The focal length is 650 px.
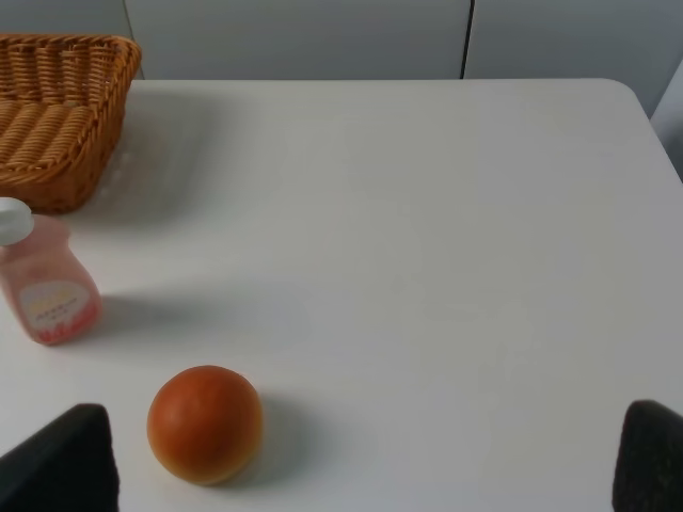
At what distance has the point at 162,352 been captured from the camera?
42.5 centimetres

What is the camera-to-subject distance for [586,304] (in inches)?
18.10

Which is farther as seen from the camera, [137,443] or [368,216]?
[368,216]

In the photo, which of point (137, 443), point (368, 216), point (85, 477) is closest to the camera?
point (85, 477)

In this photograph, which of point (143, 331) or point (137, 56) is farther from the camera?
point (137, 56)

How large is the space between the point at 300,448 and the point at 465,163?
0.293m

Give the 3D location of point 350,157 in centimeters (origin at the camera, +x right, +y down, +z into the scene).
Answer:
(0.6, -8.7, 56.3)

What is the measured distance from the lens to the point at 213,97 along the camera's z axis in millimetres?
617

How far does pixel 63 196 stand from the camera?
1.593ft

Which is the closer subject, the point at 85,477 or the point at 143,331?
the point at 85,477

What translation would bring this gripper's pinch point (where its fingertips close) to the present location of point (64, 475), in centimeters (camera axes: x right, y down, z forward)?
(-4.7, 0.5, -1.7)

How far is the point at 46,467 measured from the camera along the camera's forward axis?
97mm

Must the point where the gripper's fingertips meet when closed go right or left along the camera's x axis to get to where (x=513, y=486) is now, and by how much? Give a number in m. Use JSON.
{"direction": "right", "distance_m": 0.093}

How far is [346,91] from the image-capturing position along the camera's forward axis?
0.629m

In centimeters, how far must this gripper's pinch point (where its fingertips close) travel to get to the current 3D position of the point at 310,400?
29.0

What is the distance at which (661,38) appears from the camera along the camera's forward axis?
68.8 centimetres

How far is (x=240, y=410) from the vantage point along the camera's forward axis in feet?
1.125

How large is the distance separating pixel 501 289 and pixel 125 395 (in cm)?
26.3

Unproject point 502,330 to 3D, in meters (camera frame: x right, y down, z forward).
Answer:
(0.107, 0.050, 0.442)

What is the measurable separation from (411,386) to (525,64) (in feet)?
1.491

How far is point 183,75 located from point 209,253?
1.165 ft

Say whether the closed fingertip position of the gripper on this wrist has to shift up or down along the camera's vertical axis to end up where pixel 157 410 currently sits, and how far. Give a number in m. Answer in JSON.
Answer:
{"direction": "down", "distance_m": 0.050}

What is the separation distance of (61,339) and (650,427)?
0.390 metres

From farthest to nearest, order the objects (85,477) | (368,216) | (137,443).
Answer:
(368,216) > (137,443) > (85,477)

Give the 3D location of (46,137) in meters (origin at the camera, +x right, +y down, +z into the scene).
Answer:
(-0.254, -0.102, 0.560)

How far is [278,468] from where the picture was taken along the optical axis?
0.374m

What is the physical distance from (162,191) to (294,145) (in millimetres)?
120
